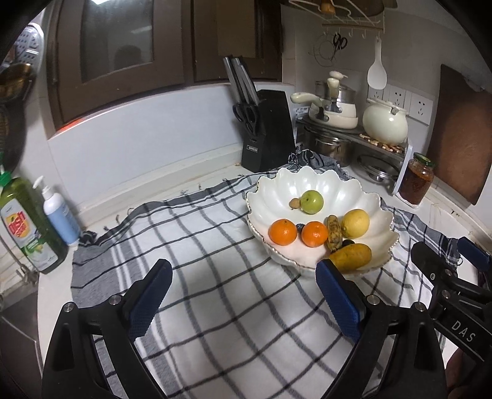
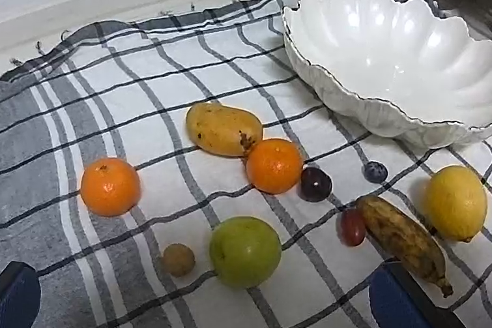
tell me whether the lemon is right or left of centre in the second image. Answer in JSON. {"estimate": "right"}
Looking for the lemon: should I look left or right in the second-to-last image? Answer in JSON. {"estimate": "right"}
